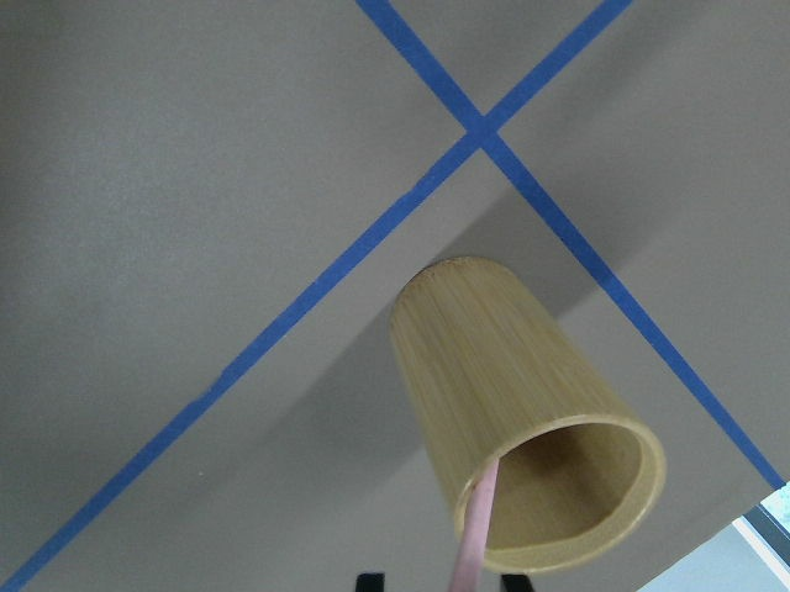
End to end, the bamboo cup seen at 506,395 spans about 15 centimeters.
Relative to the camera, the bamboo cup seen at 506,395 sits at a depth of 20 centimeters.
